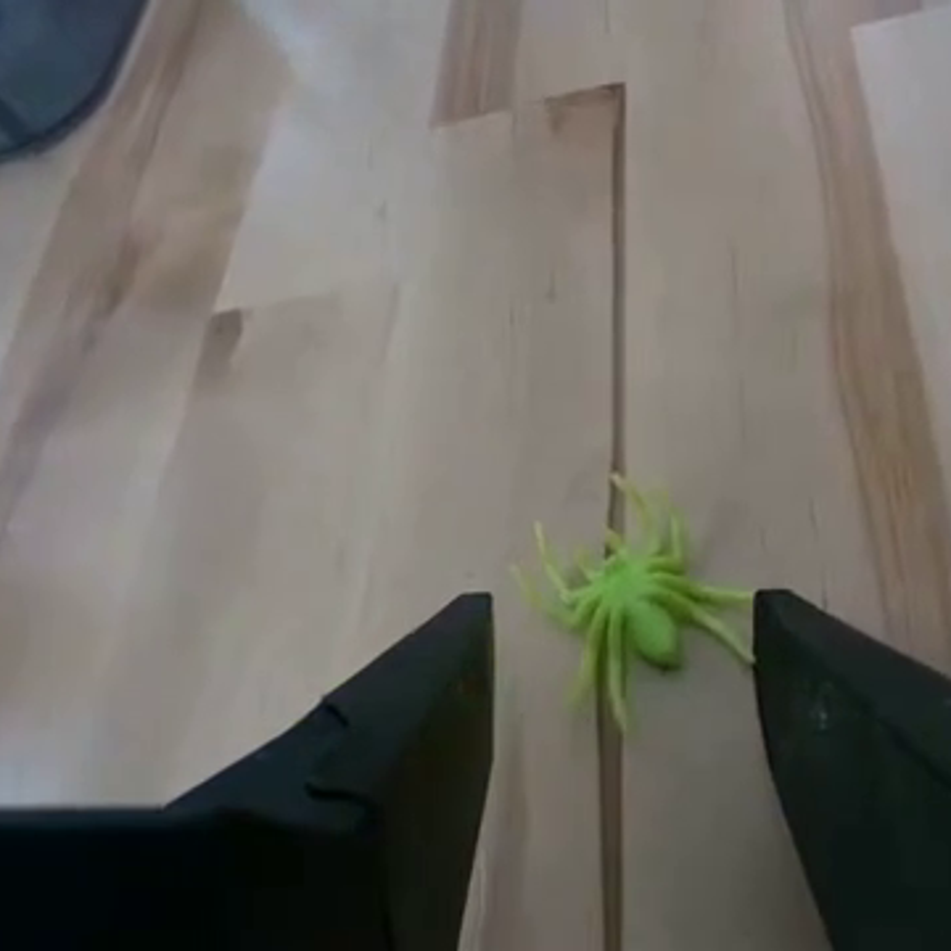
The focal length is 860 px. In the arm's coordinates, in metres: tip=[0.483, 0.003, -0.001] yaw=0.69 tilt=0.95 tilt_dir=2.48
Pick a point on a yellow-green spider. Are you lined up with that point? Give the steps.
Yellow-green spider: pixel (627, 595)
Going straight down, the gripper lands at: (636, 647)
Gap right in the picture ≈ -0.001 m
Gap up in the picture ≈ 0.007 m
Picture right, in the arm's axes = (cos(yaw), sin(yaw)) = (cos(0.69), sin(0.69)) = (0.771, 0.637)
Picture up, in the arm's axes = (-sin(yaw), cos(yaw)) = (-0.637, 0.771)
Move = gap right * picture right + gap up * picture up = -0.001 * (0.771, 0.637) + 0.007 * (-0.637, 0.771) = (-0.005, 0.005) m
Target = tip + move = (0.483, 0.003) + (-0.005, 0.005) = (0.478, 0.008) m
Length of the move = sqrt((-0.005)^2 + 0.005^2) = 0.007 m
Lined up (within 0.02 m)? 0.007 < 0.02, so yes
